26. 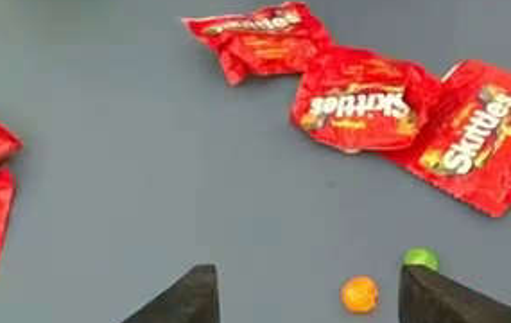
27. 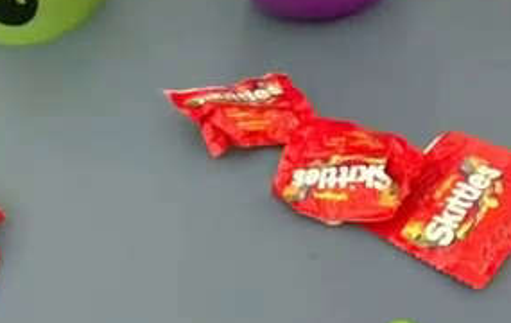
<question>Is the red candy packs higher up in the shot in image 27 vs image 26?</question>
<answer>no</answer>
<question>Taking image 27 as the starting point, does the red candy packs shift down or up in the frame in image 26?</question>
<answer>up</answer>
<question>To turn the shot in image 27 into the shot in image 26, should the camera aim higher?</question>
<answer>no</answer>
